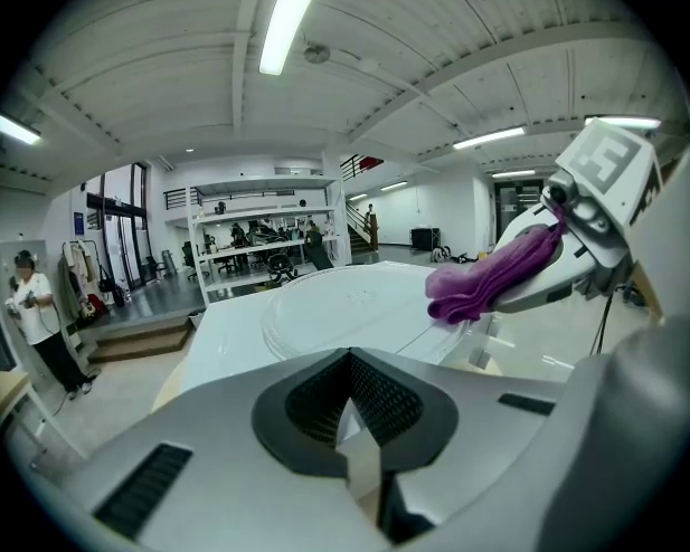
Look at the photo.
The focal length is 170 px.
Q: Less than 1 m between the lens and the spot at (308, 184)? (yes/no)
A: no
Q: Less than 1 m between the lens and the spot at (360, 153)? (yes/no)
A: no
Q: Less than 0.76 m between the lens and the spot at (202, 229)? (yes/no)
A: no
